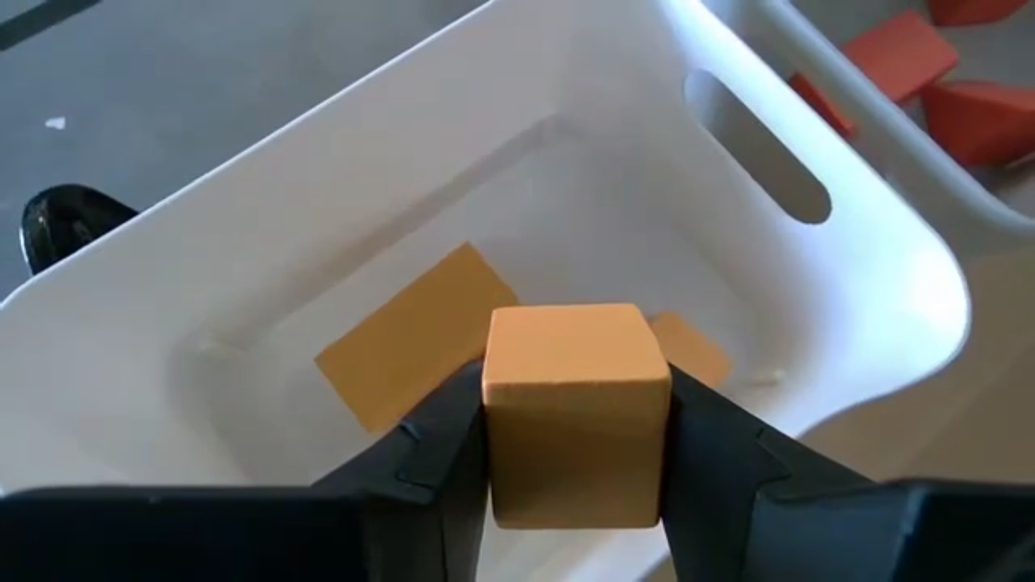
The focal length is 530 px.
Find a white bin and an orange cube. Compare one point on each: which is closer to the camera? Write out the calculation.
White bin: at (841, 350), depth: about 15.3 cm
Orange cube: at (576, 403), depth: about 8.1 cm
Compare the depths: 8.1 < 15.3
Closer: orange cube
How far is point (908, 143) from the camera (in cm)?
13.2
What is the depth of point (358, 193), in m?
0.167
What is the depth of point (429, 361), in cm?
16.3
